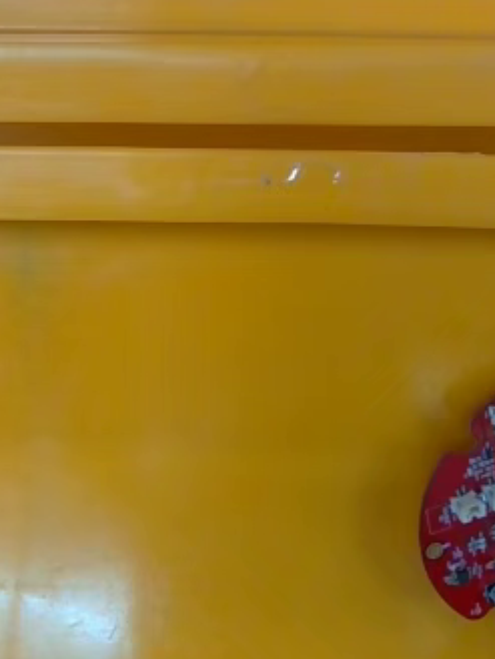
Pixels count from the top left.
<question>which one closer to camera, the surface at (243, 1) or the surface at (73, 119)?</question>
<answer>the surface at (73, 119)</answer>
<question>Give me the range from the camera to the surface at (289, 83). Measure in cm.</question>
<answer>approx. 16.3 cm</answer>
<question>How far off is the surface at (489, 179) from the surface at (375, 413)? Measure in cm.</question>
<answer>approx. 10.2 cm</answer>
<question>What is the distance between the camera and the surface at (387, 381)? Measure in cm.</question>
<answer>approx. 25.2 cm</answer>
